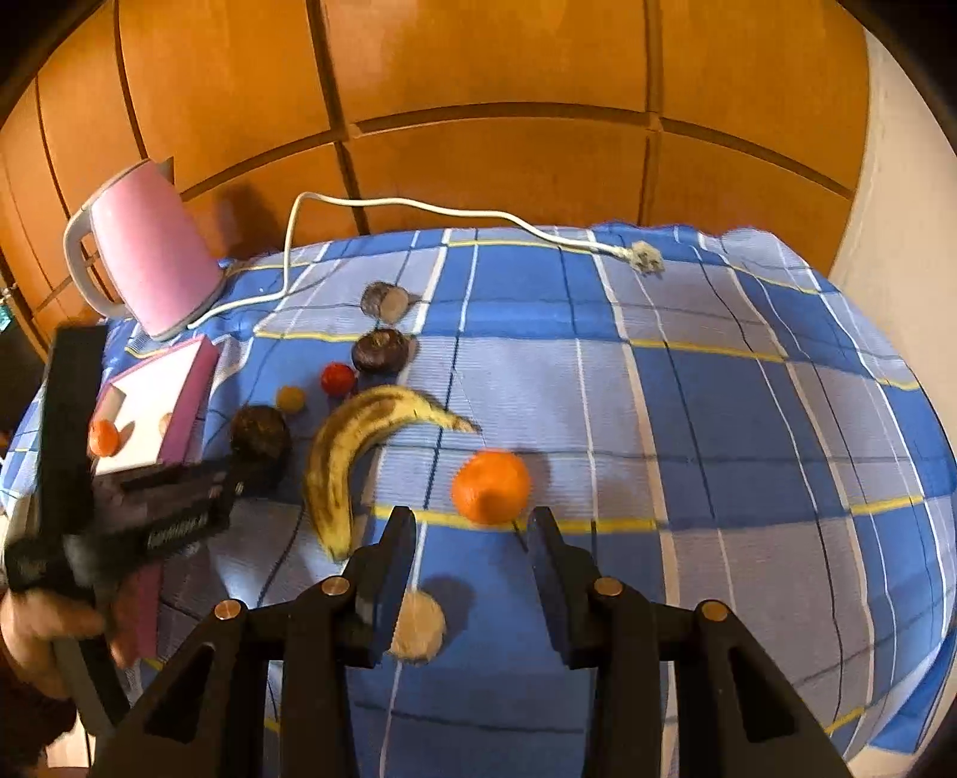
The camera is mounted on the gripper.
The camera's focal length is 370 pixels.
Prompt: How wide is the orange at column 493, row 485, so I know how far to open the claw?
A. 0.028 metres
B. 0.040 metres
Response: B

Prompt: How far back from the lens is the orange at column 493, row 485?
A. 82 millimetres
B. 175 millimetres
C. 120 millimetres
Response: B

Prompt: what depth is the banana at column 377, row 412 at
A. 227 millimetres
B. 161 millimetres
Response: A

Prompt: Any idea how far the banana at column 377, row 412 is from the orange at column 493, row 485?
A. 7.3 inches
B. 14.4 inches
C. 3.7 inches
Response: C

